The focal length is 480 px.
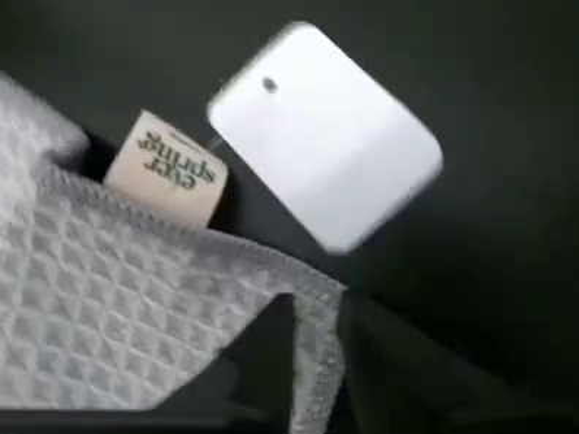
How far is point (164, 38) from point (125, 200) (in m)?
0.04

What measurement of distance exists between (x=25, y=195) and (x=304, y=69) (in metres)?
0.07

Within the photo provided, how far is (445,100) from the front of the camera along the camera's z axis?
0.10m

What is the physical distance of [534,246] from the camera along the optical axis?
9.4 cm

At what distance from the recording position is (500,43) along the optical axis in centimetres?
9.5

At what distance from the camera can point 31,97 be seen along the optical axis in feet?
0.38

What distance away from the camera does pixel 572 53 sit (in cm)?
9.3

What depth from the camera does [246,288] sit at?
10.9 cm

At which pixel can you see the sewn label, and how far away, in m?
[167, 168], 0.110 m

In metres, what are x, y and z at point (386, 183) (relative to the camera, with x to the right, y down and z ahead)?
(0.020, -0.007, 0.101)

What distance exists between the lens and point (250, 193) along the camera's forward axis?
109 millimetres

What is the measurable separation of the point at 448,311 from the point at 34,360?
9.8 centimetres

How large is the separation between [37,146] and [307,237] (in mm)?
70

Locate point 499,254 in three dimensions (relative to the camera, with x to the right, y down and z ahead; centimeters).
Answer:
(4.1, 0.8, 9.5)

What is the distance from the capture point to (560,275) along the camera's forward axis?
93 millimetres
